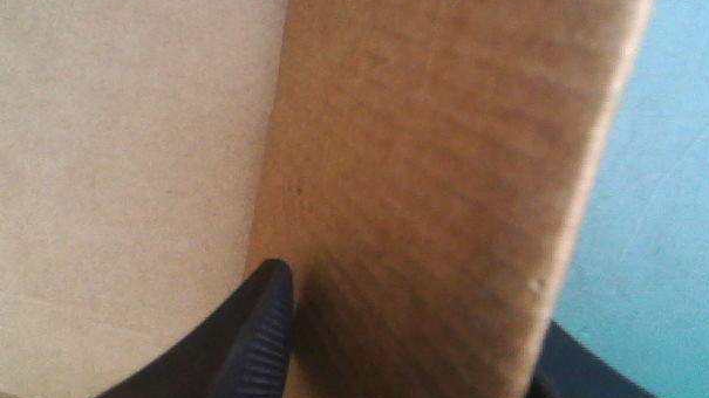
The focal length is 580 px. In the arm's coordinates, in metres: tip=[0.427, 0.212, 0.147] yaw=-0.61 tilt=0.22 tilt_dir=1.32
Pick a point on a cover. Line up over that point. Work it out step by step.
Cover: pixel (434, 131)
Where the gripper would land: (380, 302)
Error right in the picture ≈ 0.009 m
Error up in the picture ≈ 0.040 m
Picture right, in the arm's axes = (cos(yaw), sin(yaw)) = (cos(-0.61), sin(-0.61)) = (0.820, -0.573)
Picture up, in the arm's axes = (-sin(yaw), cos(yaw)) = (0.573, 0.820)
Move = error right * picture right + error up * picture up = 0.009 * (0.820, -0.573) + 0.040 * (0.573, 0.820) = (0.030, 0.028) m
Goal = tip + move = (0.427, 0.212) + (0.030, 0.028) = (0.457, 0.240) m
Length of the move = sqrt(0.030^2 + 0.028^2) = 0.041 m
Lined up already (within 0.02 m)? 0.041 >= 0.02, so no
